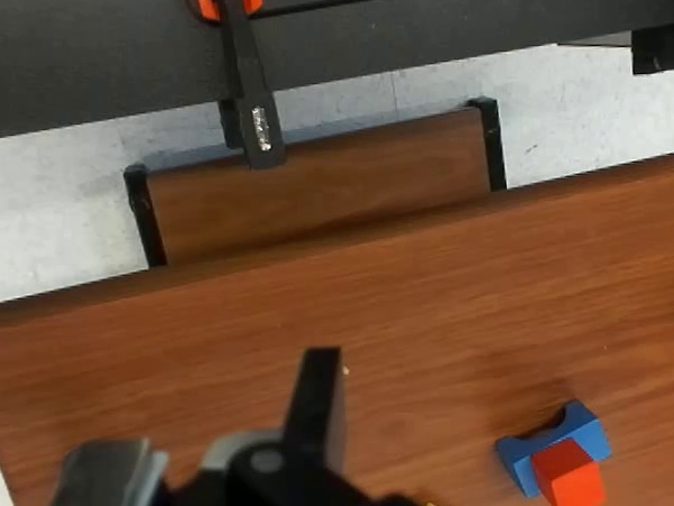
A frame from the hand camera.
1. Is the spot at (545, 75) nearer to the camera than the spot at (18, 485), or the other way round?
the spot at (18, 485)
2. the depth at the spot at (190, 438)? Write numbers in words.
forty-seven centimetres
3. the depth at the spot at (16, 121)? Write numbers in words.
forty-two centimetres
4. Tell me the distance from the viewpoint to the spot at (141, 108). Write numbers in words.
forty-two centimetres
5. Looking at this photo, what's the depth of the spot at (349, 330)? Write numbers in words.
forty-seven centimetres
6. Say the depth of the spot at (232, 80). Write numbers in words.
forty-two centimetres
